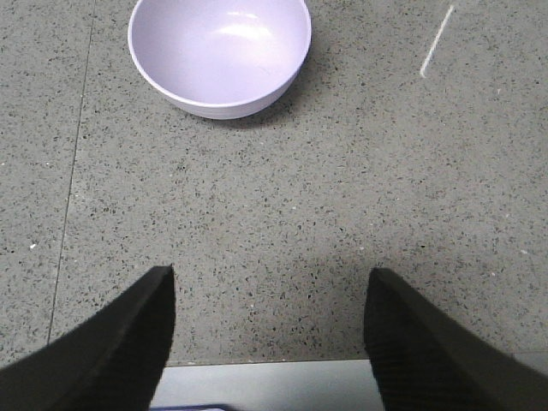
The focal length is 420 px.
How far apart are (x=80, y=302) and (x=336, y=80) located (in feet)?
0.86

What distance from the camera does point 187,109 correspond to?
30.1cm

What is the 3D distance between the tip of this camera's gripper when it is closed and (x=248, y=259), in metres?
0.19

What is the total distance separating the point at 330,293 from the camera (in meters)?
0.30

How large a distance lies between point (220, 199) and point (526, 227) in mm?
230

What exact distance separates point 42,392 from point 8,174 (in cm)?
32.3

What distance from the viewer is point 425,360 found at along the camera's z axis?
8.2 centimetres

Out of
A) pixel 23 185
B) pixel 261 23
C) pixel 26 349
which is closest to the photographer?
pixel 26 349

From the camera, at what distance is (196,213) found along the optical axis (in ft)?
1.05

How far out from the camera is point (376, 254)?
1.018 ft

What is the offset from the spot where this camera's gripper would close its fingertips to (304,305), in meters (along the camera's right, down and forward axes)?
(0.021, 0.050, 0.177)

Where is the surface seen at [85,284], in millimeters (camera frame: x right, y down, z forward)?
(-134, 66, 301)

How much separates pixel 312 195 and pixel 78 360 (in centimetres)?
26.3

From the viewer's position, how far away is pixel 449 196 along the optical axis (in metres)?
0.33

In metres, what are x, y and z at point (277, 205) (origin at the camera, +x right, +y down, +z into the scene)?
(0.003, 0.010, 0.323)

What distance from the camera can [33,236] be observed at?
0.31 meters

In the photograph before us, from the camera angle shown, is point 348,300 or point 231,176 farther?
point 231,176

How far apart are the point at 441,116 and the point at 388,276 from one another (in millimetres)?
278

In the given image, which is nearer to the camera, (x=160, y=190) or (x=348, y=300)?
(x=348, y=300)

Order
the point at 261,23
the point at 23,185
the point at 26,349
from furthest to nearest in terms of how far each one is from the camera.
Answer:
the point at 261,23, the point at 23,185, the point at 26,349

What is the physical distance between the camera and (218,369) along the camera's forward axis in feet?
0.92

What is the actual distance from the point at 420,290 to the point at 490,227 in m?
0.07

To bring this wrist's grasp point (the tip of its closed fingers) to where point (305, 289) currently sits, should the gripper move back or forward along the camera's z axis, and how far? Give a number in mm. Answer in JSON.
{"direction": "forward", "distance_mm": 181}

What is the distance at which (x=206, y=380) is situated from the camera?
0.28m

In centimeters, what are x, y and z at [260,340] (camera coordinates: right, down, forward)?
(-0.9, 10.2, 29.0)

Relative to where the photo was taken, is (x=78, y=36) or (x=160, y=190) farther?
(x=78, y=36)

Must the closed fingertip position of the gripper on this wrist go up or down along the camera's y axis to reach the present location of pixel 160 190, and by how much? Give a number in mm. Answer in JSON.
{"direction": "up", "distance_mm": 31}
